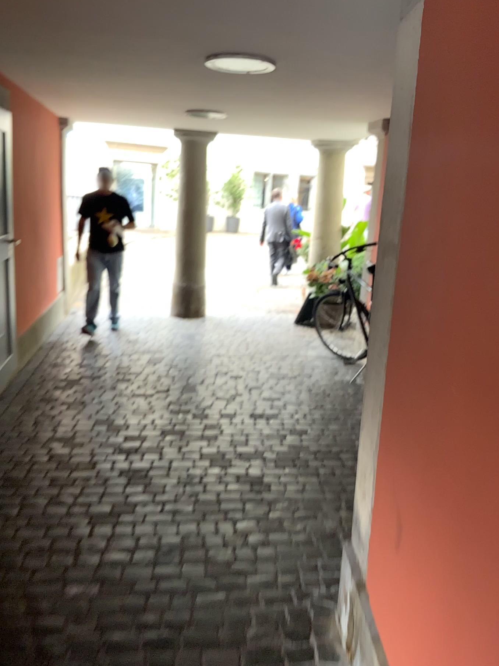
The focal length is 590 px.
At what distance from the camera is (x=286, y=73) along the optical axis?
3245mm

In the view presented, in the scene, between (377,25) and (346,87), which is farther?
(346,87)

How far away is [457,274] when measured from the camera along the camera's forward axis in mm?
1085

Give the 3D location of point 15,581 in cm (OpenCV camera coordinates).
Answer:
(-83, 88, 209)

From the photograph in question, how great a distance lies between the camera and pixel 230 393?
4.32 meters

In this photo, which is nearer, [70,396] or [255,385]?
[70,396]

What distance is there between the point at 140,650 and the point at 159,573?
0.39 metres

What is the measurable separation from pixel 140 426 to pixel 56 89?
2617 mm

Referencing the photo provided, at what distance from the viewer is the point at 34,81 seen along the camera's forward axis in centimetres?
409

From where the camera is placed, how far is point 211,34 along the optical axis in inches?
101

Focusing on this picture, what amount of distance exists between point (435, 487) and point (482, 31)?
0.82 metres

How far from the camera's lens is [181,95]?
13.9 ft

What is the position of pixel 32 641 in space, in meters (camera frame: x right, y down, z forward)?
(-0.66, 0.94, 1.81)

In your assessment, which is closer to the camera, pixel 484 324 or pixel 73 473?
pixel 484 324

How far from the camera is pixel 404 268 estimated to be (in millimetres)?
1411

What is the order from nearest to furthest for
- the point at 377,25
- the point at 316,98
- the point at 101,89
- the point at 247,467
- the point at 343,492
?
the point at 377,25, the point at 343,492, the point at 247,467, the point at 316,98, the point at 101,89

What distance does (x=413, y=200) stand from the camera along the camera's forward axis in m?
1.37

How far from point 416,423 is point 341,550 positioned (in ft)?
3.15

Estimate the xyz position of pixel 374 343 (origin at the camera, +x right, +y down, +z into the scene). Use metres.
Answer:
(0.37, 0.03, 1.77)

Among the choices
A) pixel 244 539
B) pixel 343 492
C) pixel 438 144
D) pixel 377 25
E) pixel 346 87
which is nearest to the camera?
pixel 438 144

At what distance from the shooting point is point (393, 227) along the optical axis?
5.22ft

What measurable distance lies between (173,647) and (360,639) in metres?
0.57

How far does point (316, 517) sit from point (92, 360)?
2.78 meters
